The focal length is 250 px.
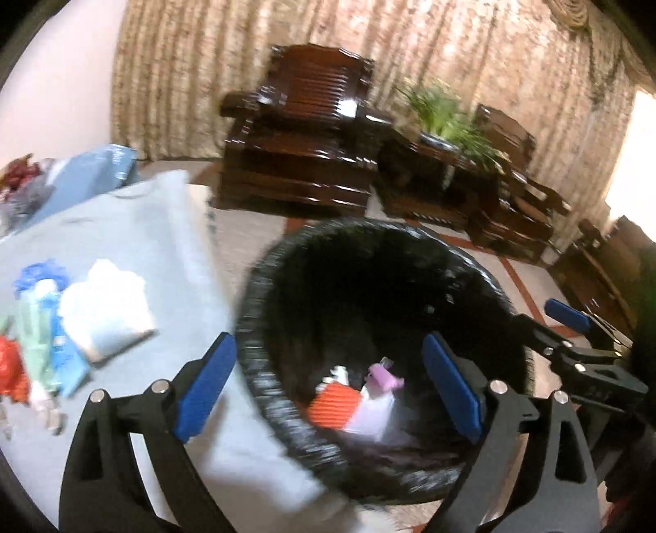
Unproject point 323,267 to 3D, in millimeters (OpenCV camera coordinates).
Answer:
(-9, -2, 324)

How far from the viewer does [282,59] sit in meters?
1.21

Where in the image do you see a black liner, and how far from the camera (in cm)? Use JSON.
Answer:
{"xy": [251, 328], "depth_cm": 18.4}

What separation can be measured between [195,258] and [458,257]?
33.7 cm

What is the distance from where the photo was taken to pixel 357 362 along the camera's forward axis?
0.42 meters

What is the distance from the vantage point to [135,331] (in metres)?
0.18

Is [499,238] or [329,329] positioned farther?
[499,238]

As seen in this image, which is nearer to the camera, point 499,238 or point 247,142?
point 247,142

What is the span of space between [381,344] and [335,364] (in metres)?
0.09

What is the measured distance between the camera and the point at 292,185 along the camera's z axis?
3.859 feet

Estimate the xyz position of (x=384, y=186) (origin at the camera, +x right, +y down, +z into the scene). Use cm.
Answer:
(36.4, -55.0, 160.4)

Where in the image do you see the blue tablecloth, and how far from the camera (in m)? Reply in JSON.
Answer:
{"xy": [123, 230], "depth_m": 0.266}

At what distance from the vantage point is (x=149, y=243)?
0.26 metres

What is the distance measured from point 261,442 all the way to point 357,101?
176.9 cm

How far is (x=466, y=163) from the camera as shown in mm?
1290

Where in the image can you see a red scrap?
[10, 369]

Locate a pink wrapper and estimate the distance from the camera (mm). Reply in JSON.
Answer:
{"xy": [386, 375], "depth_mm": 392}

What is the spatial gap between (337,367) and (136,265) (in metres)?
0.34

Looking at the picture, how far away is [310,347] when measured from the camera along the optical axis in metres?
0.36

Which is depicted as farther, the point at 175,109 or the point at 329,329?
the point at 175,109

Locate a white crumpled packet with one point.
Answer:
[107,312]

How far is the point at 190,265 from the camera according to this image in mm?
223
